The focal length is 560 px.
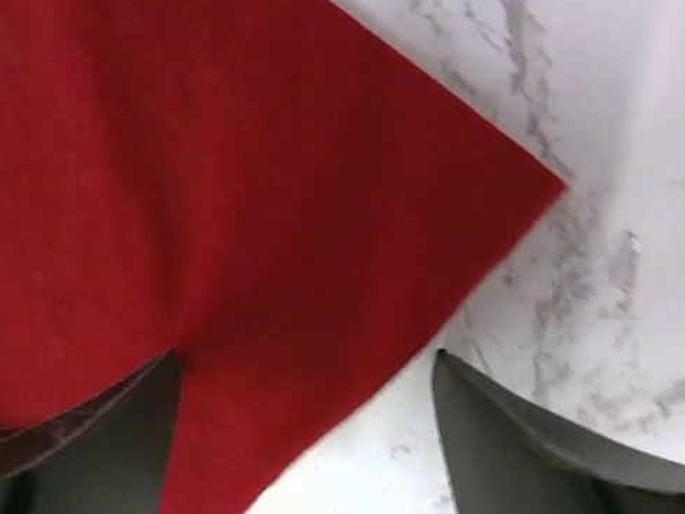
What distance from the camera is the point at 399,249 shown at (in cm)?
14.5

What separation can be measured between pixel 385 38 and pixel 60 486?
0.381 ft

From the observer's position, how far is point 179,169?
0.146 m

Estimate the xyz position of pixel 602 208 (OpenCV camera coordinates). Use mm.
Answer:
(62, -11, 136)

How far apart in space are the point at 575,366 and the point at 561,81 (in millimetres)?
72

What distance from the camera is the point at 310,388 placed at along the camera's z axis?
0.159 m

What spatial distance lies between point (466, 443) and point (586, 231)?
6.0cm

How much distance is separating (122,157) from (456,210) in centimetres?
8.9

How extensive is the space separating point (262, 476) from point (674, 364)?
0.403 feet

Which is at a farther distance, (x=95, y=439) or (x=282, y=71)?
(x=282, y=71)

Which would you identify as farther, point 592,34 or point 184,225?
point 184,225

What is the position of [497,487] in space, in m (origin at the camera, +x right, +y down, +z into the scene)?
(0.028, 0.042, 0.099)

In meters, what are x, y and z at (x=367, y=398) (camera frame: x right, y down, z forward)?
(0.007, 0.042, 0.161)

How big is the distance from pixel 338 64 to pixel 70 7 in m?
0.070

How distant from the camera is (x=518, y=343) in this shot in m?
0.150

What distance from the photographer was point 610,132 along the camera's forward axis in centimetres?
13.2

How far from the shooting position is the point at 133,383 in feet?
0.380

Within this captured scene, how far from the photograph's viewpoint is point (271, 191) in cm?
14.2

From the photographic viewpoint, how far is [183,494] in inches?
7.10

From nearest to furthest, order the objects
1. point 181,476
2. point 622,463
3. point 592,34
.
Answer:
1. point 622,463
2. point 592,34
3. point 181,476

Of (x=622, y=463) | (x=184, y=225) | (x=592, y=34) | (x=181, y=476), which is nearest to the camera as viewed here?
(x=622, y=463)

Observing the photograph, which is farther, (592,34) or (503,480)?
(592,34)

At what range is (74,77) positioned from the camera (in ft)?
0.464
